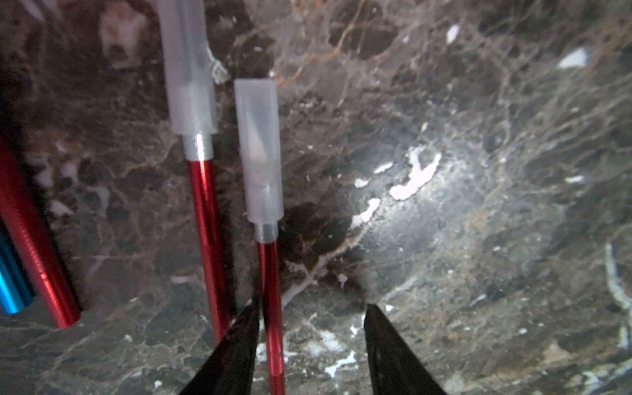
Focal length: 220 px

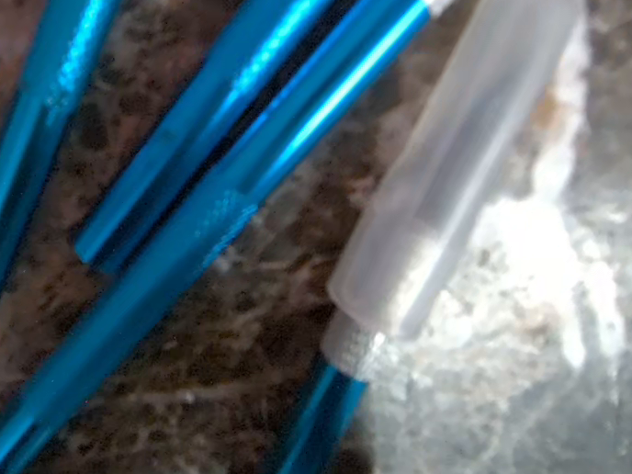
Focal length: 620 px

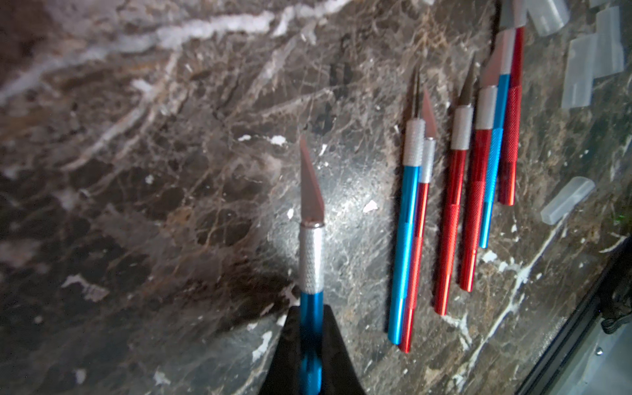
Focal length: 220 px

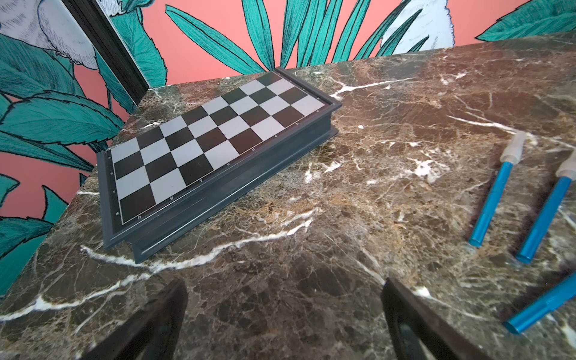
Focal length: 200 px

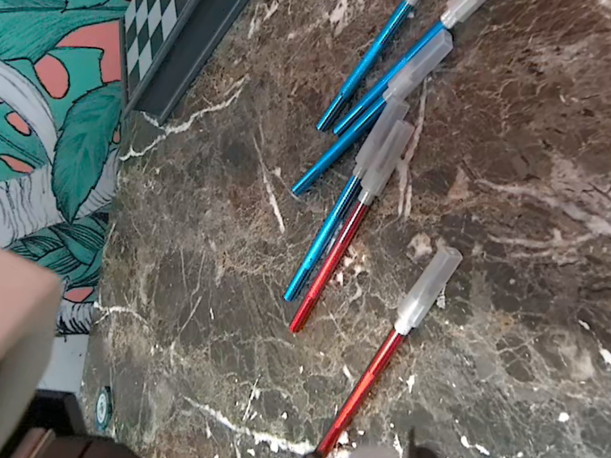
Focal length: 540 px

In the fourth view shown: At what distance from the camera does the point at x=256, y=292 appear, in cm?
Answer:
Approximately 15.7 cm.
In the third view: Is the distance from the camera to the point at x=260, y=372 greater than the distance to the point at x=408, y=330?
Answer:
No.
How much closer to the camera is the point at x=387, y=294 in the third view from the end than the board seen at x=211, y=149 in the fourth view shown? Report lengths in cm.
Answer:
8.1 cm.
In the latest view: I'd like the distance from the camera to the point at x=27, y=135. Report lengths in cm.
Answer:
Approximately 66.8 cm.
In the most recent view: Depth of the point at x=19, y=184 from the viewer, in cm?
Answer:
Approximately 67.2 cm.
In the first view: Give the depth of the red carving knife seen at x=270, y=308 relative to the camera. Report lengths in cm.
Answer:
Approximately 9.1 cm.
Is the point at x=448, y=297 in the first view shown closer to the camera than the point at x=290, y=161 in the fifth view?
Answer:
Yes.
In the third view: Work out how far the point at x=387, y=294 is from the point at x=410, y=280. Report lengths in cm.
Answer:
Approximately 1.5 cm.
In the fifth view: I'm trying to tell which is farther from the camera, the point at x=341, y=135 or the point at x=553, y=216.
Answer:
The point at x=341, y=135.
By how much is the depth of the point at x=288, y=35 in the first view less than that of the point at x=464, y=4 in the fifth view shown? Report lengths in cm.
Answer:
18.2 cm.
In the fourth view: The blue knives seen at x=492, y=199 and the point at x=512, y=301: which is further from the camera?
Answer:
The blue knives seen at x=492, y=199.
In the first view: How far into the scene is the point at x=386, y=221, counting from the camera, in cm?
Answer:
Approximately 8.7 cm.
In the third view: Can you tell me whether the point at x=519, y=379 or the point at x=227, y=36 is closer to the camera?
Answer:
The point at x=227, y=36.
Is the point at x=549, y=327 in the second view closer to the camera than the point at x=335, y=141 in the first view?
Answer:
No.
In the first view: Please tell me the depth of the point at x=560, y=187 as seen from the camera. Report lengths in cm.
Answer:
Approximately 8.4 cm.
